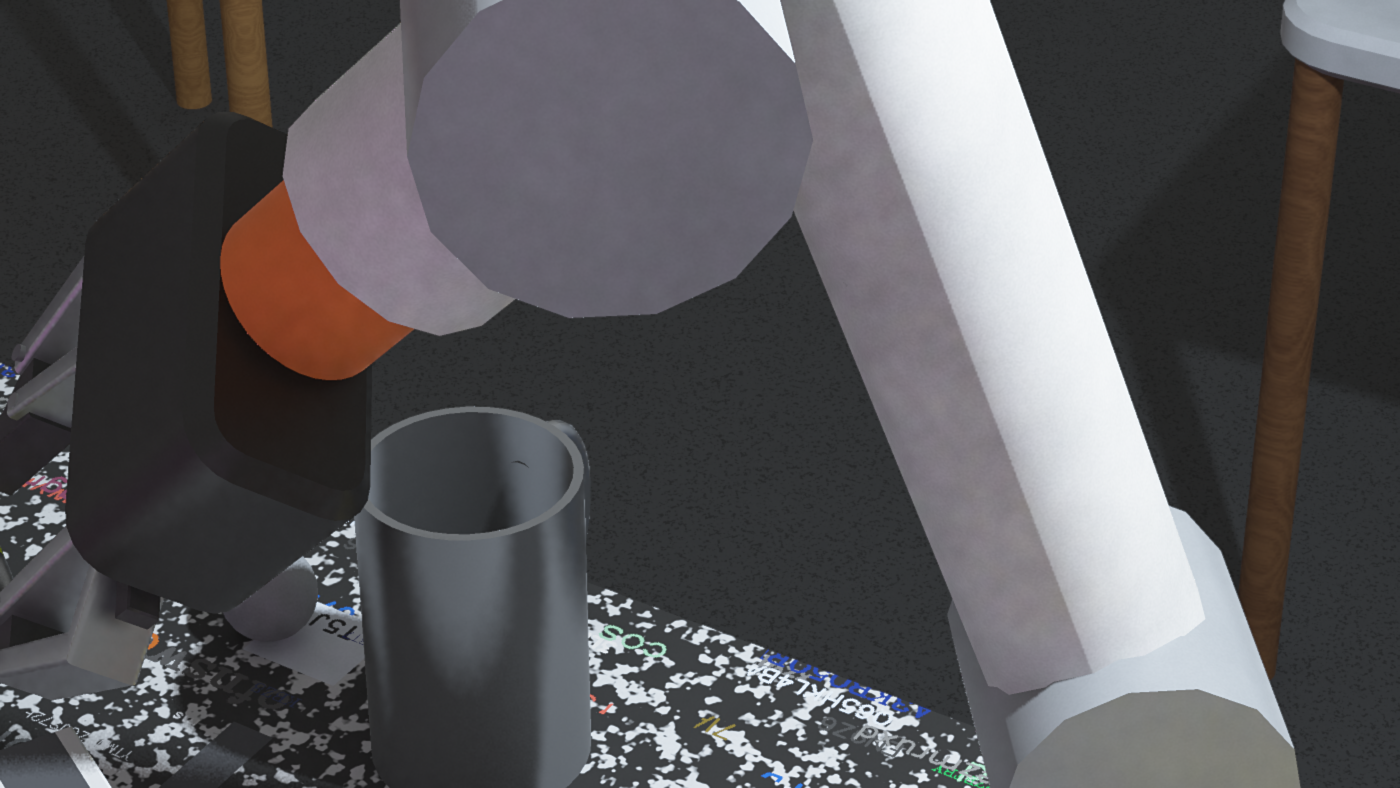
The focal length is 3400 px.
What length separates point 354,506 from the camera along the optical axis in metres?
0.76

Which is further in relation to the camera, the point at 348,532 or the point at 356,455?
the point at 348,532

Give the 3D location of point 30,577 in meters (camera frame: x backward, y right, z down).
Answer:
(-0.809, -0.159, 0.044)

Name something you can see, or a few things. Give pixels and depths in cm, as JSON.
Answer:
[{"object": "mug", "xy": [476, 602], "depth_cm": 100.0}]

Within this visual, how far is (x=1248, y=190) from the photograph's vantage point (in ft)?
8.58

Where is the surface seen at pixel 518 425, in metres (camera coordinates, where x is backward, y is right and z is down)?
(-1.041, -0.056, 0.010)

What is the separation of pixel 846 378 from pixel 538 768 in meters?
1.37

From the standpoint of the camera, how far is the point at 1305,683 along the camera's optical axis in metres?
2.11

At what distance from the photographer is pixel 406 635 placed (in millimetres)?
1013

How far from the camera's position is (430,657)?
1.01m

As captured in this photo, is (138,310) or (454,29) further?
(138,310)

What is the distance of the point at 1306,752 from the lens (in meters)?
2.06

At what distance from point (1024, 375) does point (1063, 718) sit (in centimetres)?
9.9

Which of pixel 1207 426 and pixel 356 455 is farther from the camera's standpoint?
pixel 1207 426

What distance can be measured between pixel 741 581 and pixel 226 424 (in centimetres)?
147.1

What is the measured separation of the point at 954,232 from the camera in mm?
798

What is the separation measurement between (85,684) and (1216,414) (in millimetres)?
1642

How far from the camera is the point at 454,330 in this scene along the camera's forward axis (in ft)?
2.43
